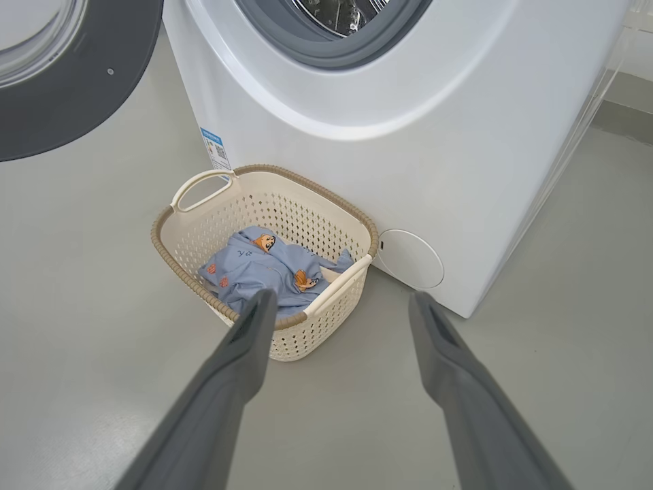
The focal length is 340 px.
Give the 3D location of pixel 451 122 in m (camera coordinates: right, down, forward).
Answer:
(0.114, -0.112, 0.309)

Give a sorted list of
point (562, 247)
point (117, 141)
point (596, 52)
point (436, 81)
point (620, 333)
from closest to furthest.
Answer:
1. point (596, 52)
2. point (436, 81)
3. point (620, 333)
4. point (562, 247)
5. point (117, 141)

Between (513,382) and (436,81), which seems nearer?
(436,81)

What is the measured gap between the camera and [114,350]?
0.482 metres

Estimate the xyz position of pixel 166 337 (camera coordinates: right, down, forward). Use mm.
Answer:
(-231, 134, 492)

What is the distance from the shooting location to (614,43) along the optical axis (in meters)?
0.205

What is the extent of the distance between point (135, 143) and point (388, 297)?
2.517 feet

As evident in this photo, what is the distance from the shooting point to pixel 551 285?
523mm

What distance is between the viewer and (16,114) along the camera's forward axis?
1.274 ft

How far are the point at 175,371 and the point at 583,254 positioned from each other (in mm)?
663

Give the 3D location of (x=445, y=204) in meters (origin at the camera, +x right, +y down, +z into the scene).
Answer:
(0.130, -0.044, 0.370)

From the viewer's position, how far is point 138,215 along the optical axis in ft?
2.227

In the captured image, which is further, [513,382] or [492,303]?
[492,303]

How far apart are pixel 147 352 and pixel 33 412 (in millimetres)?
149

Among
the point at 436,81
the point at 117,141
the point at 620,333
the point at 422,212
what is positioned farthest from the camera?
the point at 117,141

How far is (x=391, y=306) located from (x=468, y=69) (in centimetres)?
33.4

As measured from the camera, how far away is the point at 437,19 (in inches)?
10.90

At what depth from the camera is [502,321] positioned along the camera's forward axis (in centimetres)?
48.5

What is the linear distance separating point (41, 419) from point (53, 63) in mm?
435

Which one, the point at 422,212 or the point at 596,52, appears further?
the point at 422,212

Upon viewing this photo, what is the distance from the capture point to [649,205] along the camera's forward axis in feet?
2.088

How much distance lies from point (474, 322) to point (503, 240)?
0.181 metres

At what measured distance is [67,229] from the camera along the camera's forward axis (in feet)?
2.173
